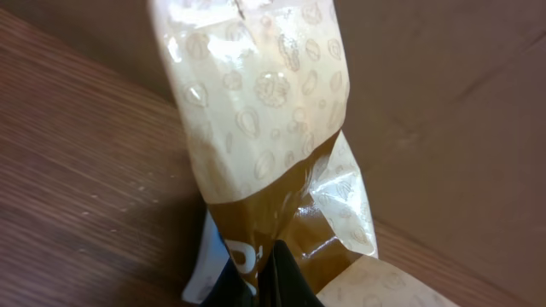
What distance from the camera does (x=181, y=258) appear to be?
0.225 meters

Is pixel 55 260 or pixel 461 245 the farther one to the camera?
pixel 461 245

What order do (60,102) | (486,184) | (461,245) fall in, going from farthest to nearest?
(461,245), (486,184), (60,102)

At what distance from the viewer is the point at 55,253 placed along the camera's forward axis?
0.626ft

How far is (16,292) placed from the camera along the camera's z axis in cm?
17.2

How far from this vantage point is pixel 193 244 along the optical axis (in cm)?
23.6

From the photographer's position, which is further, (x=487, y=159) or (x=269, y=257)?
(x=487, y=159)

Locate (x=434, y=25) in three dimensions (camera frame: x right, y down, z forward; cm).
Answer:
(12.0, -9.3, 20.0)

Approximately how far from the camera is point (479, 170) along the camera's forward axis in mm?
268

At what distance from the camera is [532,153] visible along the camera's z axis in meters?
0.242

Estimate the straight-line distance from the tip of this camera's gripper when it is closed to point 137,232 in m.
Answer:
0.169

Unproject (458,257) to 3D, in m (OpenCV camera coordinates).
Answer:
(0.247, 0.138, 0.359)

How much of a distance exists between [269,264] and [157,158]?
0.220 meters

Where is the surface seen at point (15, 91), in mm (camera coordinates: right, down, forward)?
(-225, -54, 242)

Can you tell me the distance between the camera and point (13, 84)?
0.244m

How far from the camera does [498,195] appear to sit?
0.281m

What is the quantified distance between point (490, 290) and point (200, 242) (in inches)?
15.56

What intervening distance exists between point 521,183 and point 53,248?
1.322ft

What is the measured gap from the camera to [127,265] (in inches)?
8.10

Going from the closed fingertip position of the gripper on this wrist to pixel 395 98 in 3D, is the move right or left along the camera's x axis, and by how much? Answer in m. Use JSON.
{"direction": "right", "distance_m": 0.111}

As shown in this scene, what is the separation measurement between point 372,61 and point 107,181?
0.245m

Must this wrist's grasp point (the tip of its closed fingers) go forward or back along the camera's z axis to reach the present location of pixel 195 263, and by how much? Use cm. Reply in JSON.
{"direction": "forward", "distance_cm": 13.2}

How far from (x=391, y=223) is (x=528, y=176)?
146 millimetres

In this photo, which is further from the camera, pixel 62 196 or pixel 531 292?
pixel 531 292

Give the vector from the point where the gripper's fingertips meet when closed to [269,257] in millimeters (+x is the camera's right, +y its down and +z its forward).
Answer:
(0, -4, -15)

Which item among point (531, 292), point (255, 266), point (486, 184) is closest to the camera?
point (255, 266)

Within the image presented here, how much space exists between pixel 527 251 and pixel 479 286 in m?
0.080
